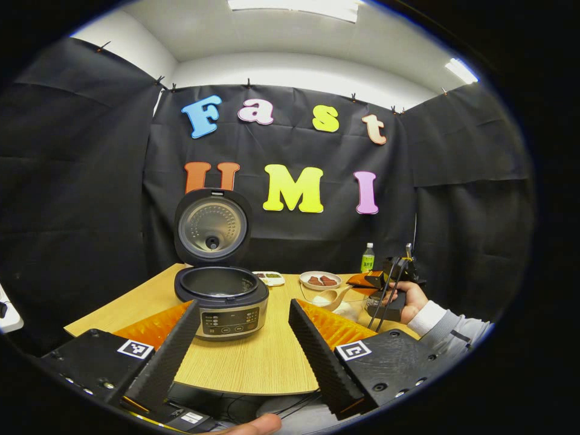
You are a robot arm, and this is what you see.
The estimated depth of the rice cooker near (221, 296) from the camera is 33.5 cm.
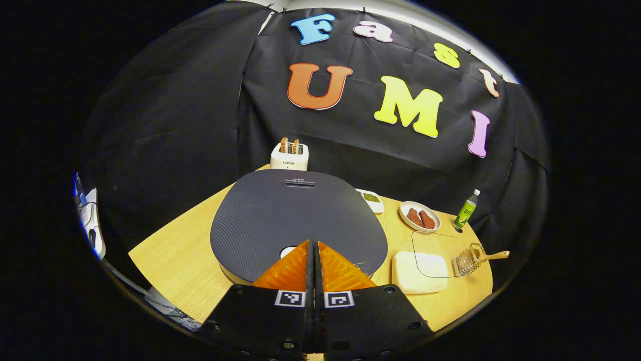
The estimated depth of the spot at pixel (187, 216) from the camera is 33.9 cm.
